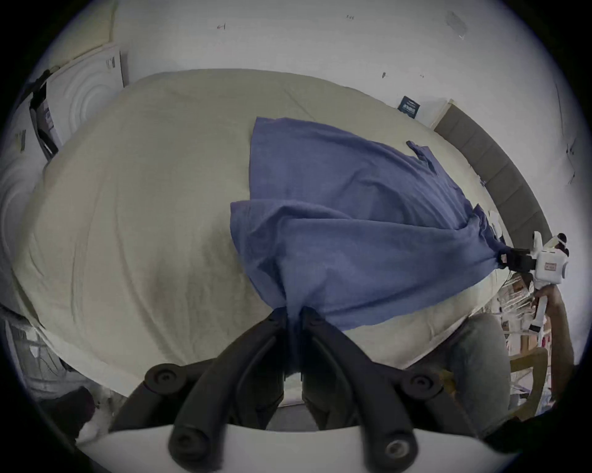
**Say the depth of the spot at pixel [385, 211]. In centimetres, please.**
22.9

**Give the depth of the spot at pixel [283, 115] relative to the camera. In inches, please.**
11.8

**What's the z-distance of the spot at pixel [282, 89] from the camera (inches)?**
16.3

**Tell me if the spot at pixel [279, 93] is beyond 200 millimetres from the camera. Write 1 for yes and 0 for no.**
1

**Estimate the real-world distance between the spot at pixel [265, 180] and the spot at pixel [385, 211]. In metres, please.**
0.170

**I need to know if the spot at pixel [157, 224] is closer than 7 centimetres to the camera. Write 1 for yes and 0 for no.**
0

